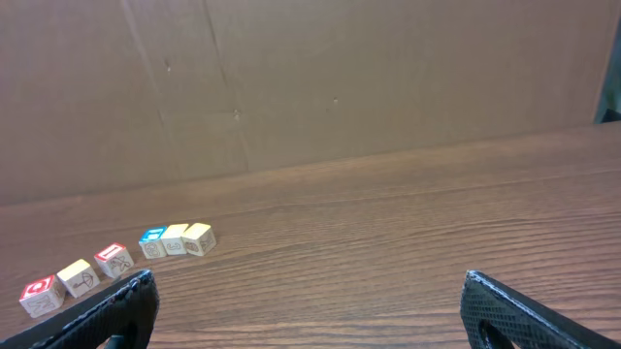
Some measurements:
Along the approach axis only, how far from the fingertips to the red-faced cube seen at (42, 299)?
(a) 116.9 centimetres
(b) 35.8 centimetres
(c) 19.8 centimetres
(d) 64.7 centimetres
c
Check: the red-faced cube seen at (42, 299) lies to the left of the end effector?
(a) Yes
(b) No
a
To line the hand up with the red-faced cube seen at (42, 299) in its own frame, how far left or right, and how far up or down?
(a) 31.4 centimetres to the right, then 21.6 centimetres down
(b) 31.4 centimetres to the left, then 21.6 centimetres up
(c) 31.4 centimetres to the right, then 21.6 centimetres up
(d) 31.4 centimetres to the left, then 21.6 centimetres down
d
